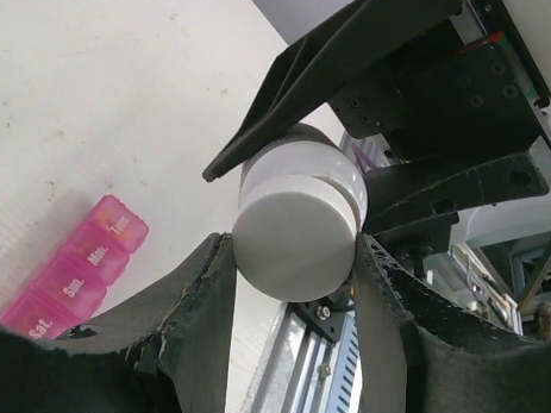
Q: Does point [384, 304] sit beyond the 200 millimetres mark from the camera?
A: no
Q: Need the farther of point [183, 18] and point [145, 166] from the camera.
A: point [183, 18]
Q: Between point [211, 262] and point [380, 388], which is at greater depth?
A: point [211, 262]
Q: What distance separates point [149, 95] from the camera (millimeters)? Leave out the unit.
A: 421
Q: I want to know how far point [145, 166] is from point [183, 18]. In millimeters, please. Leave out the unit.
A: 208
